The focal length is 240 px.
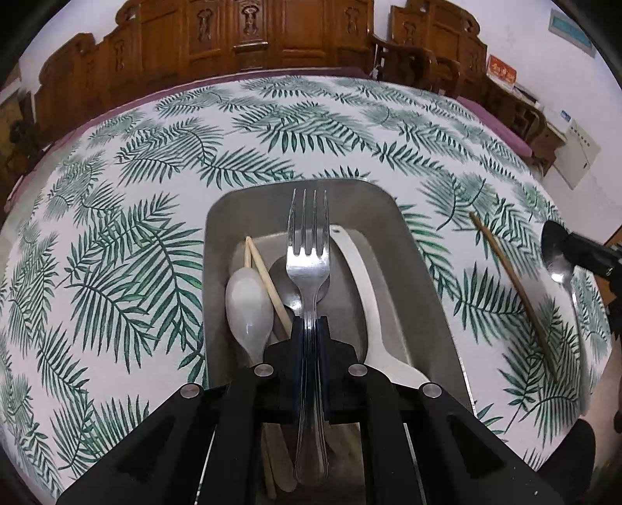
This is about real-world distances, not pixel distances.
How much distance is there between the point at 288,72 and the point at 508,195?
3.229ft

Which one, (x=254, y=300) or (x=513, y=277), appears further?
(x=513, y=277)

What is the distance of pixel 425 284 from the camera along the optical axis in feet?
0.423

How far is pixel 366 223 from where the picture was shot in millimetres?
186

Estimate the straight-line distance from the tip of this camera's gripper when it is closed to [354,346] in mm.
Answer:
41

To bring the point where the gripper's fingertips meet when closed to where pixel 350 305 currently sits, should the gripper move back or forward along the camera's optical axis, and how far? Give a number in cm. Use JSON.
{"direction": "forward", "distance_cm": 3.6}

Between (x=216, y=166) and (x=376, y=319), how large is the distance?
9.14 inches

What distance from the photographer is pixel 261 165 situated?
9.66 inches

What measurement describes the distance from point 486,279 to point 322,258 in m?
0.172

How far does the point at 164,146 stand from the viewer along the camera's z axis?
272mm

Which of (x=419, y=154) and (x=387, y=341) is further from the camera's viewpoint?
(x=419, y=154)

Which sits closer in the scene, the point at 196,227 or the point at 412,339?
the point at 412,339

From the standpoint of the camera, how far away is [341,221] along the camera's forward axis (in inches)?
7.61

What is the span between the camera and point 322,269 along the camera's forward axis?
142mm

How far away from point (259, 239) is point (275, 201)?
0.126 ft

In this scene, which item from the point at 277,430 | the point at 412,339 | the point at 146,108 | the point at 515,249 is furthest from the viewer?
the point at 146,108

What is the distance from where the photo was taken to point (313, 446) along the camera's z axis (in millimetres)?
106

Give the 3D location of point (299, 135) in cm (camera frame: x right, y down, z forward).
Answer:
(-1.4, -17.1, 28.5)

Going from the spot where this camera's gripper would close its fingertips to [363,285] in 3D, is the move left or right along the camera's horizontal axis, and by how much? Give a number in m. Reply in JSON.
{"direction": "right", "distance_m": 0.034}

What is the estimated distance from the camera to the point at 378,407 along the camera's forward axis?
60mm

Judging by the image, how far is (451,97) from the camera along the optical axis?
0.576 metres

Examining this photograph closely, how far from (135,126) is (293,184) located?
44.4 centimetres

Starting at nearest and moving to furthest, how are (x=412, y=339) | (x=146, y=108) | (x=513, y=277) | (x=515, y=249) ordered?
(x=412, y=339)
(x=513, y=277)
(x=515, y=249)
(x=146, y=108)

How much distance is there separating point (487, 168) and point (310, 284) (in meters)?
0.385

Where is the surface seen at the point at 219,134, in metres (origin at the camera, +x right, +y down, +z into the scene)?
(-0.127, -0.181, 0.282)

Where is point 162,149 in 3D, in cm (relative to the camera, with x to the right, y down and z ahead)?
(-21.4, -16.6, 26.8)

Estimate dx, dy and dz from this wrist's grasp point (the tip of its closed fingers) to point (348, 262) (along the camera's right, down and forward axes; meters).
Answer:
(0.026, -0.036, 0.032)
